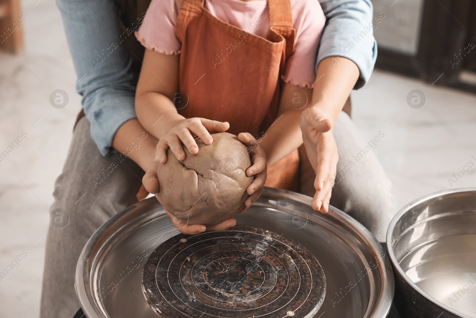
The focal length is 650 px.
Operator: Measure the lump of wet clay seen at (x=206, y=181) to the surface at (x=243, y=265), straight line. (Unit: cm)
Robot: 14.0 cm
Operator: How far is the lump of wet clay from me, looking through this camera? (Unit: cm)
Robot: 98.1 cm
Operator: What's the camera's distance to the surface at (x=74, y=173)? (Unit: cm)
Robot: 125.4 cm
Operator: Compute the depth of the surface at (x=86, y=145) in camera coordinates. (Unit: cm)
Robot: 128.5 cm
